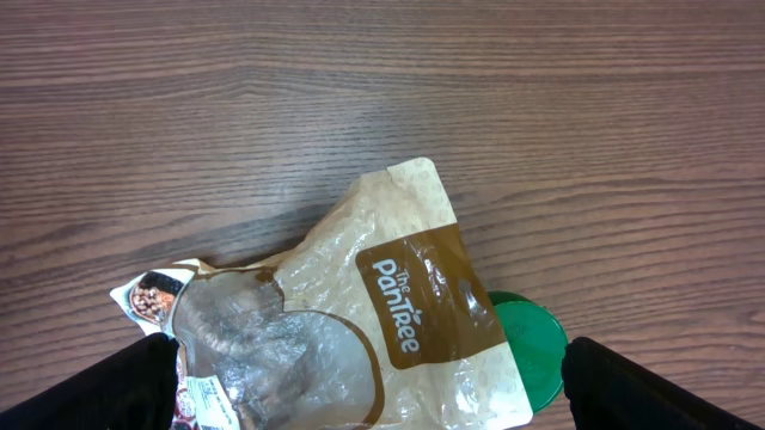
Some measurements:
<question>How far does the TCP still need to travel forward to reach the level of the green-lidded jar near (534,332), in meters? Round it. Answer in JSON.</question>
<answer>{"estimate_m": 0.09}</answer>
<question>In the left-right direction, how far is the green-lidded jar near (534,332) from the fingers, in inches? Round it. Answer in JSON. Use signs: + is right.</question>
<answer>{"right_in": 3}</answer>
